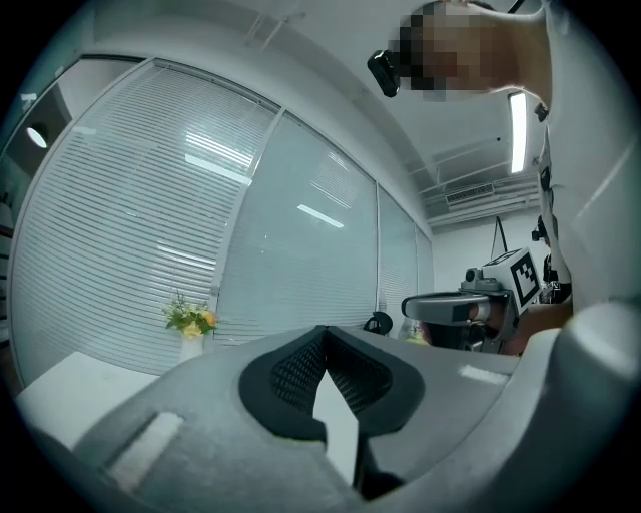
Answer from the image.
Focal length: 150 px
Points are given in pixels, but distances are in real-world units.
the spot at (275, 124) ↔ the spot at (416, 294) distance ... 231.3 cm.
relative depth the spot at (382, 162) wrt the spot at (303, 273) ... 88.3 cm.
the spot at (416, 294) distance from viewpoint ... 179.5 cm.
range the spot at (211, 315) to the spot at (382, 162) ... 216.9 cm.
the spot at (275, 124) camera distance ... 79.3 cm.
